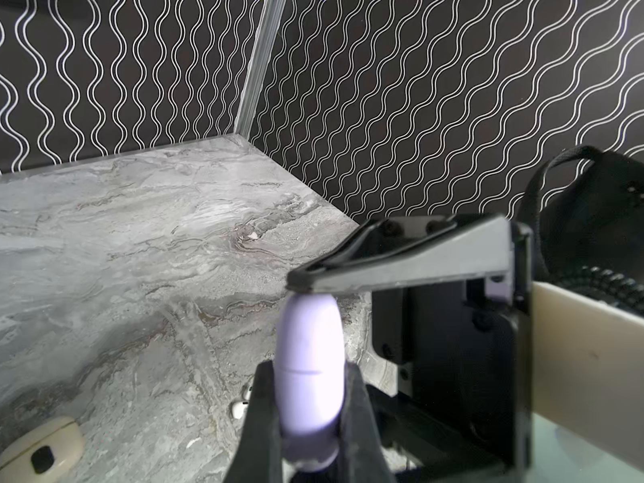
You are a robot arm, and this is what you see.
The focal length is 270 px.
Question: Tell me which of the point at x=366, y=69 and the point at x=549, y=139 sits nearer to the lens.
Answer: The point at x=549, y=139

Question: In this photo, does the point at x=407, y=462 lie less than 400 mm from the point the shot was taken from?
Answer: Yes

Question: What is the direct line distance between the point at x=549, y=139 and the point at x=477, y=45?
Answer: 226 mm

